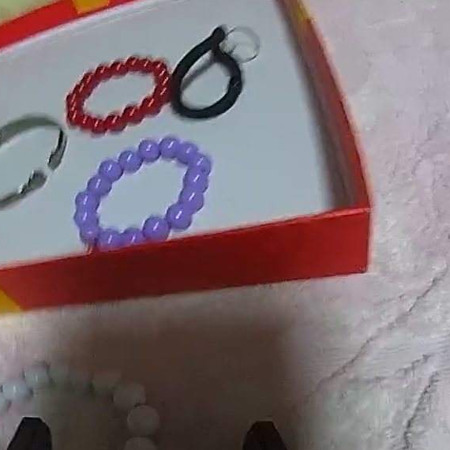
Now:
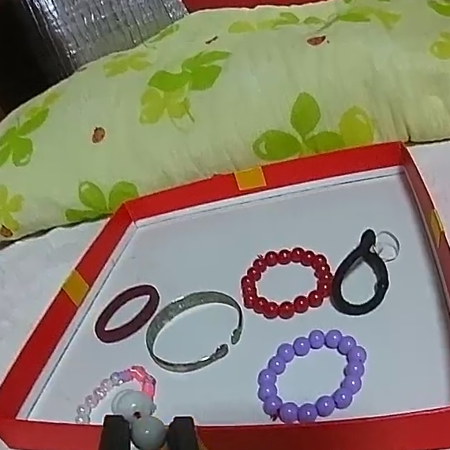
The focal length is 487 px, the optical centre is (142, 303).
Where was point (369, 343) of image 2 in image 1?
[215, 148]
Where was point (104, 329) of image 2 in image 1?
out of view
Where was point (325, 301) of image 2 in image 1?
[164, 109]
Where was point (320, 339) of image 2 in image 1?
[154, 148]
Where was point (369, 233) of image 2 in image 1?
[219, 30]
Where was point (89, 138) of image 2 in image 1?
out of view
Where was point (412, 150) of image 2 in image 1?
out of view
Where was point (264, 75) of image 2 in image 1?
out of view
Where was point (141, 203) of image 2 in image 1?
out of view
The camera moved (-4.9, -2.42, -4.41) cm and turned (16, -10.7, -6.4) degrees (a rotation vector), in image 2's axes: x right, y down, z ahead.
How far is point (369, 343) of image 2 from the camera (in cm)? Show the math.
In image 1: (215, 148)
Lens distortion: too large to triangulate
Estimated depth ≈ 23.7 cm
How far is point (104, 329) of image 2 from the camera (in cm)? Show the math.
In image 1: out of view, so can't triangulate
Estimated depth ≈ 34.7 cm
